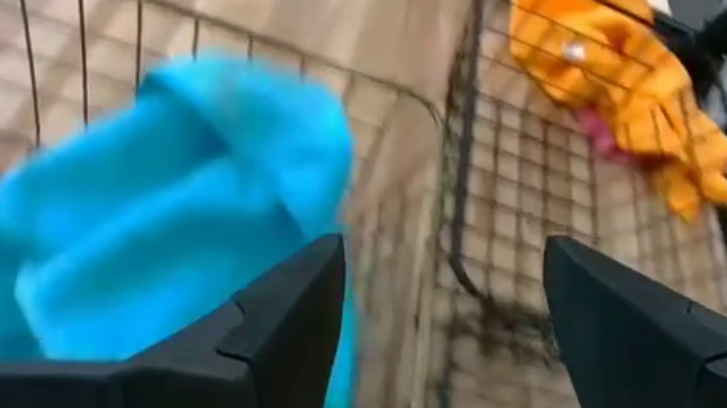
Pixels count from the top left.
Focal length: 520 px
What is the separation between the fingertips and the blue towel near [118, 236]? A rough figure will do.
7 in
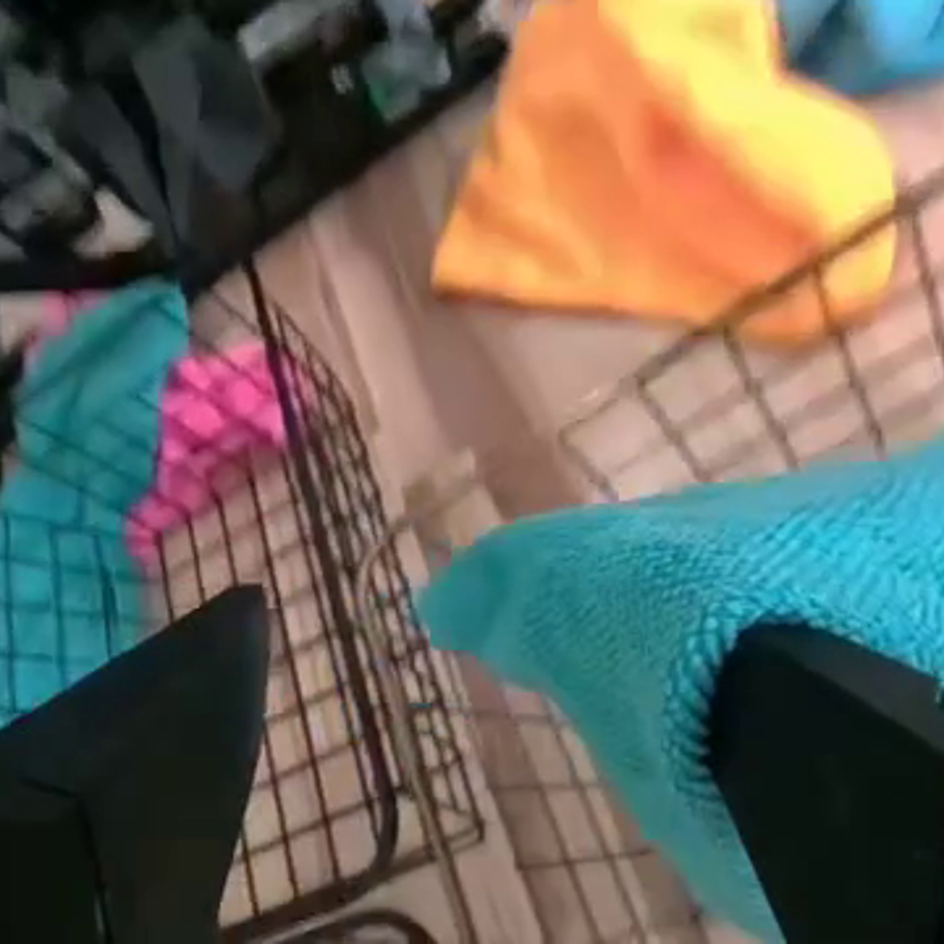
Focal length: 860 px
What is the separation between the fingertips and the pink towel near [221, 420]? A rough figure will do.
17 in
